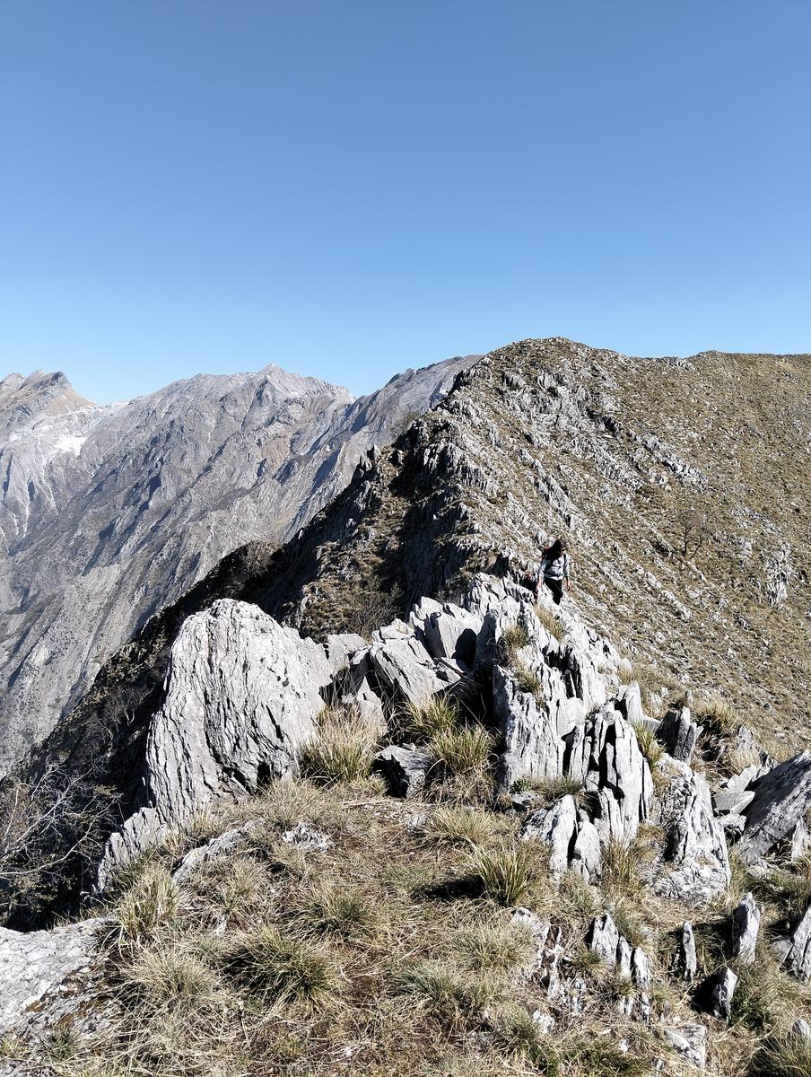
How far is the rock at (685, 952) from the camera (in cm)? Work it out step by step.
Edges: (688, 921), (686, 983)
Real span ~ 24.9 cm
Span in pixels = sqrt((688 - 686)**2 + (983 - 921)**2) = 62 px
Focal length ~ 810 px
Depth = focal length * real span / span in pixels = 810 * 24.9 / 62 = 325.3 cm
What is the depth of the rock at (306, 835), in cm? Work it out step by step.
Edges: (286, 830), (330, 847)
Real span ~ 24.5 cm
Span in pixels = sqrt((330 - 286)**2 + (847 - 830)**2) = 47 px
Depth = focal length * real span / span in pixels = 810 * 24.5 / 47 = 422.2 cm
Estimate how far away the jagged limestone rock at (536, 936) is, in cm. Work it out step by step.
Edges: (521, 907), (537, 970)
Real span ~ 26.6 cm
Span in pixels = sqrt((537 - 521)**2 + (970 - 907)**2) = 65 px
Depth = focal length * real span / span in pixels = 810 * 26.6 / 65 = 331.5 cm
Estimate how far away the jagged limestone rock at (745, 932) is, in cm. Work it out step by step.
Edges: (748, 892), (743, 962)
Real span ~ 28.6 cm
Span in pixels = sqrt((748 - 743)**2 + (962 - 892)**2) = 70 px
Depth = focal length * real span / span in pixels = 810 * 28.6 / 70 = 330.9 cm
